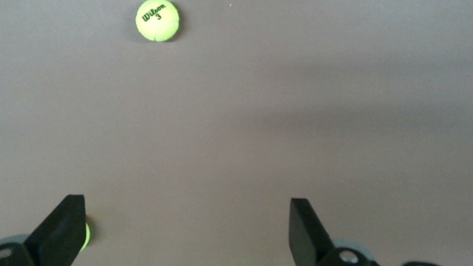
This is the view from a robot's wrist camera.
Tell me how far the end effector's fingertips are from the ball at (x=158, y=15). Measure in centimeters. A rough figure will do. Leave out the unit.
41
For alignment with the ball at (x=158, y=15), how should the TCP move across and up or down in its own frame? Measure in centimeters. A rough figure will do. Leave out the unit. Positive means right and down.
-7, -14
